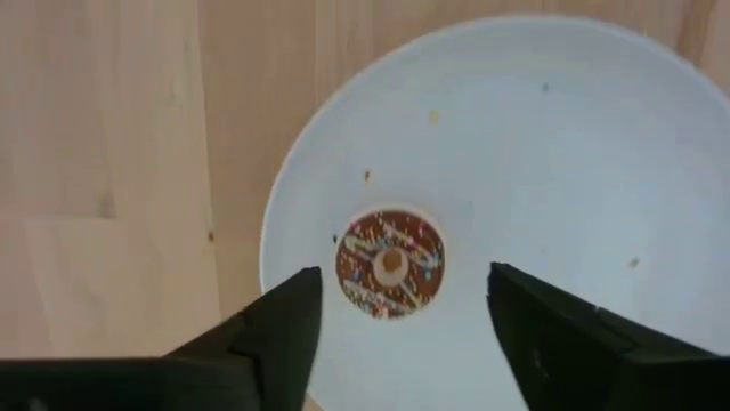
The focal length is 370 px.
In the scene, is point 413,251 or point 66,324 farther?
point 66,324

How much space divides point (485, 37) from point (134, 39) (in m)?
0.138

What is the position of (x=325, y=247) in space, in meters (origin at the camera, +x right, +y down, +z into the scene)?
(-0.019, 0.017, 0.165)

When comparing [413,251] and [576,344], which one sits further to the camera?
[413,251]

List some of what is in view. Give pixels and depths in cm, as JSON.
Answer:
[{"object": "tiny brown donut", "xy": [389, 262], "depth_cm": 14.9}]

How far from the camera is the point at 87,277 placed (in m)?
0.182

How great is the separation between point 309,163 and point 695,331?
0.182 metres

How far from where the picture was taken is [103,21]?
5.78 inches

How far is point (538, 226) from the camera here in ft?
0.522

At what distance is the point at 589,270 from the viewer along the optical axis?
16.2 cm

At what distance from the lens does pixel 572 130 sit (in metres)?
0.147

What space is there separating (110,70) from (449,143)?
0.474ft

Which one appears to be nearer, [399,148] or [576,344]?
[576,344]

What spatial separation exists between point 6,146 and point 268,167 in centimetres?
12.0

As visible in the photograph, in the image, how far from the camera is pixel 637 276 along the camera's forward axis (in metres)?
0.160

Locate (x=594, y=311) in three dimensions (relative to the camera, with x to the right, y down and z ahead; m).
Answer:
(0.045, 0.020, 0.073)

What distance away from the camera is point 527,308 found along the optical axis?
0.271ft

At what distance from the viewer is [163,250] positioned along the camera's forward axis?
0.176 metres
